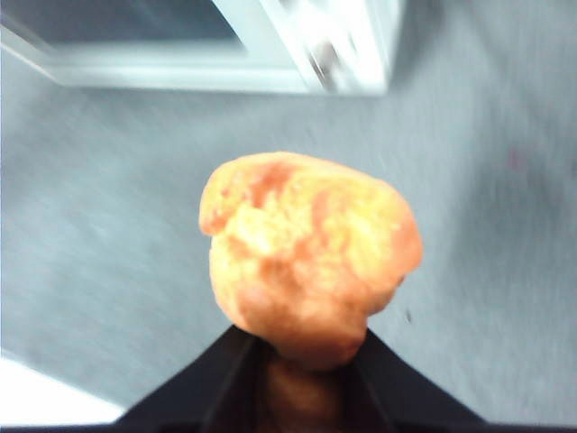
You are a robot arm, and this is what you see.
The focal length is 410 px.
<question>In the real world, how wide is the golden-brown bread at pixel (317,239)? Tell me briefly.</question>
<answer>Maybe 1.8 inches.</answer>
